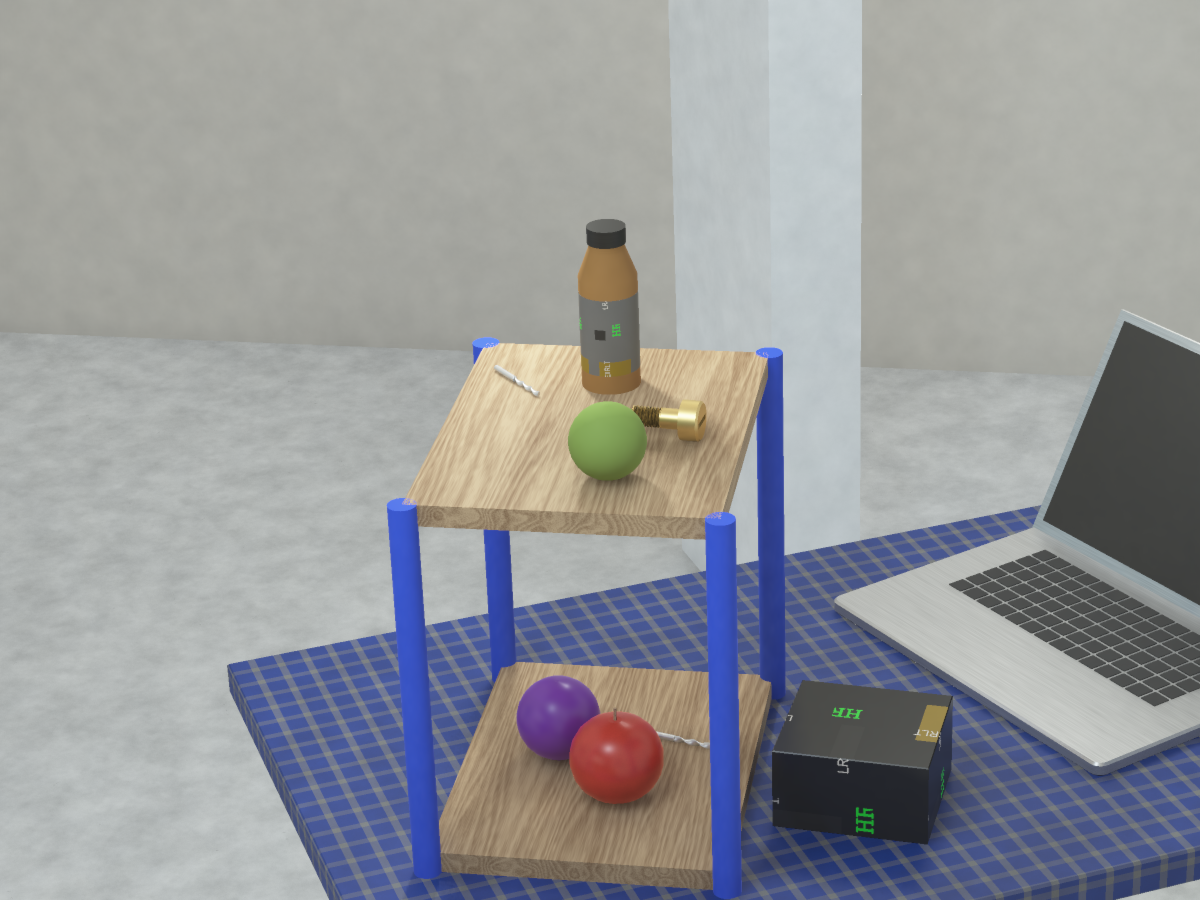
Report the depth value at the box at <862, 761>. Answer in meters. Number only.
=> 2.17
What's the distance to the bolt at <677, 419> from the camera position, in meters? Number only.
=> 2.11
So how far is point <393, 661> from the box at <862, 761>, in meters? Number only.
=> 0.49
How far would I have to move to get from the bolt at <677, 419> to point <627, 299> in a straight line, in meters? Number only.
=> 0.12
